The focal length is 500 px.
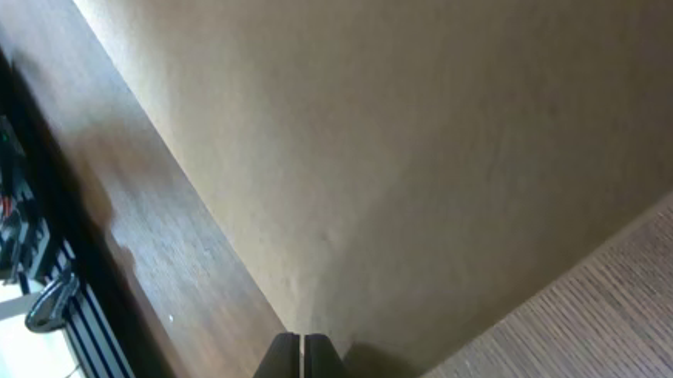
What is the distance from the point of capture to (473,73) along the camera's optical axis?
8.2 cm

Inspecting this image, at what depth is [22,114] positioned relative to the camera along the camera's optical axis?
40.9cm

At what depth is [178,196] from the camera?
11.76 inches

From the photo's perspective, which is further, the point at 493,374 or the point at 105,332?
the point at 105,332

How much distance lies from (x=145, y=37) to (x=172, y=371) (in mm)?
260

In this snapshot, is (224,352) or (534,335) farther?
(224,352)

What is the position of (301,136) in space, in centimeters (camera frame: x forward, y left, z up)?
(10.4, 0.7, 1.1)

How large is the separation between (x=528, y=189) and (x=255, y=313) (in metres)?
0.214

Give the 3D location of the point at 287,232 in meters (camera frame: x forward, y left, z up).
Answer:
(0.109, 0.011, -0.009)

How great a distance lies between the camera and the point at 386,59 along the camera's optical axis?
0.298 feet

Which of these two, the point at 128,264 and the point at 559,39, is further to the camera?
the point at 128,264

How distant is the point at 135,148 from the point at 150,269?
8.0cm

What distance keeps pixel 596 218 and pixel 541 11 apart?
0.032 metres

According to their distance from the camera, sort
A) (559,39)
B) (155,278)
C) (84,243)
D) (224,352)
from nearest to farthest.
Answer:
(559,39), (224,352), (155,278), (84,243)

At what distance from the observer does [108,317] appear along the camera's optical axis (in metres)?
0.335

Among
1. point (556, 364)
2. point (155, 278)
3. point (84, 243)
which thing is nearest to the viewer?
point (556, 364)

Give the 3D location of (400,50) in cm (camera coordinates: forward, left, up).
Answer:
(8.9, -1.1, 2.5)

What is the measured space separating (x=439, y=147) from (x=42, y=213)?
35.8 cm

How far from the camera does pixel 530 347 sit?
0.182 metres

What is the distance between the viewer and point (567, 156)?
7.7 cm

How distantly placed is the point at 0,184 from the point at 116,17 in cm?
31.7

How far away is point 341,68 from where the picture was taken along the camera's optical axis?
0.316 ft

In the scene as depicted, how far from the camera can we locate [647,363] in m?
0.161
